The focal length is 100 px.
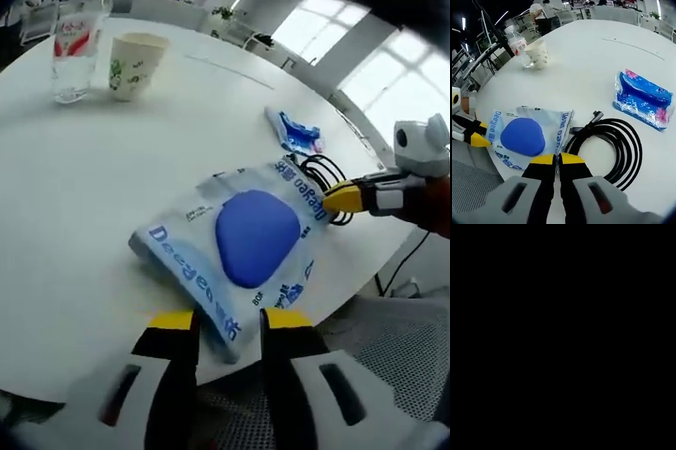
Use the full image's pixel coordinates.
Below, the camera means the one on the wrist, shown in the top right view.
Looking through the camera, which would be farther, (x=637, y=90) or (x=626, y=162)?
(x=637, y=90)

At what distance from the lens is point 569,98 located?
0.664 feet

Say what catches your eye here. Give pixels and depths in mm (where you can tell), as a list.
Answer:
- small blue tissue packet [643, 98]
- coiled black cable [613, 147]
- mesh chair seat [465, 179]
- pack [524, 134]: 173 mm

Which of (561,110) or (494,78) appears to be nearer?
(561,110)

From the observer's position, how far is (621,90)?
16.0 centimetres

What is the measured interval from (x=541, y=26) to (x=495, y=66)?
1.832m

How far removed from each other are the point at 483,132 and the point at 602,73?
333mm

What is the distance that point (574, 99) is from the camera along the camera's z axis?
0.197 meters

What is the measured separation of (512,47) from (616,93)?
32.8 centimetres

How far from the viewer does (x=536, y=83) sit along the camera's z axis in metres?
0.259

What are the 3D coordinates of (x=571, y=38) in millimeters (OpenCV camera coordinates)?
(48, -362, 386)

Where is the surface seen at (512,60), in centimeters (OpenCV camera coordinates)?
(-29.0, -29.5, 44.8)

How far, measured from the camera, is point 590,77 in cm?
21.7

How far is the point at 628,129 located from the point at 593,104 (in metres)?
0.082

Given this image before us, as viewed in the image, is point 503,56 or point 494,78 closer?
point 494,78

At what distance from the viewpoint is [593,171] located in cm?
12.5

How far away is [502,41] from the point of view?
0.424 meters

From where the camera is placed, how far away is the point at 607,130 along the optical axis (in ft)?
0.452
